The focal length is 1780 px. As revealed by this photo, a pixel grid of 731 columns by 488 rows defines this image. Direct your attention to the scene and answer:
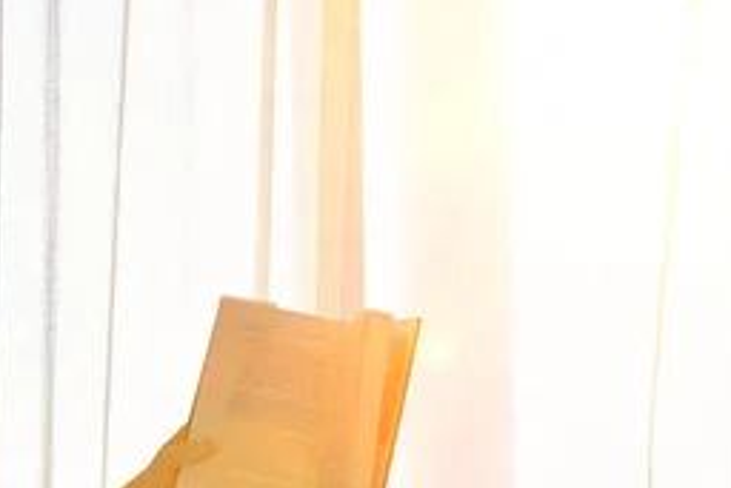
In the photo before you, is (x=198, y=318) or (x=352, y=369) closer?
(x=352, y=369)

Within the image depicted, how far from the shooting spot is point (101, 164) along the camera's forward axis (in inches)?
117

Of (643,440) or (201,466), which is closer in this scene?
(201,466)

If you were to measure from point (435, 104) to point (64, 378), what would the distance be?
797 mm

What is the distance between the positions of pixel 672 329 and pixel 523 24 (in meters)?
0.59

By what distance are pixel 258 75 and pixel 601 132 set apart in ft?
2.01

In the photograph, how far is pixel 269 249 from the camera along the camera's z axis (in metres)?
2.97

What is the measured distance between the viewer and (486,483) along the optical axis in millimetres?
3079

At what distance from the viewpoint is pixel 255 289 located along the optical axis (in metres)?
2.98

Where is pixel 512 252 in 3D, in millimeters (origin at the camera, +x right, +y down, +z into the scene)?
(254, 16, 3120)

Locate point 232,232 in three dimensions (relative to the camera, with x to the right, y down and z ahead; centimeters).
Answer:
(-22, -2, 301)

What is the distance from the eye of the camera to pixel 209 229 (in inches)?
118

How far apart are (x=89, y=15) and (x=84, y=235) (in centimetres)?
37

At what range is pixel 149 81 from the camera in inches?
117

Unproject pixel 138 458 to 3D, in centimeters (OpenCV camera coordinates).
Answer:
(-38, 36, 295)

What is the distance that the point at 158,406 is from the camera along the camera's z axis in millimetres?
2955

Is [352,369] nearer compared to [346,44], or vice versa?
[352,369]

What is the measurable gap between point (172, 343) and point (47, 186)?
1.10 ft

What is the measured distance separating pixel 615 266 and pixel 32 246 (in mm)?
1005

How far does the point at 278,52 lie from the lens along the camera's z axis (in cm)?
302

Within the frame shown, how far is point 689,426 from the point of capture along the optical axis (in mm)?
3151
